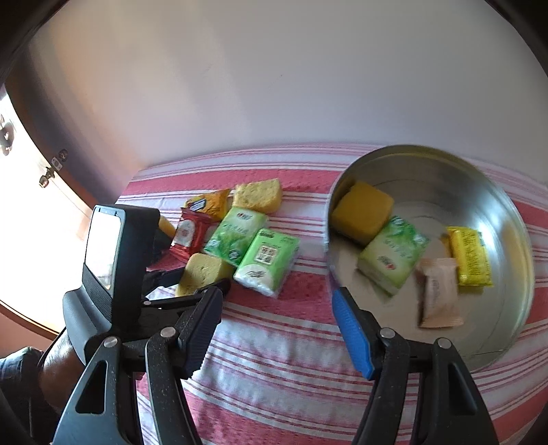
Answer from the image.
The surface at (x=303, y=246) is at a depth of 253 millimeters.
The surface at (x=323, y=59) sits 224 millimeters from the camera.
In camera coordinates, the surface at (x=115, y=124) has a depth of 381 millimeters.
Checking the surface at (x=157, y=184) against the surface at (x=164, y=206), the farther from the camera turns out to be the surface at (x=157, y=184).
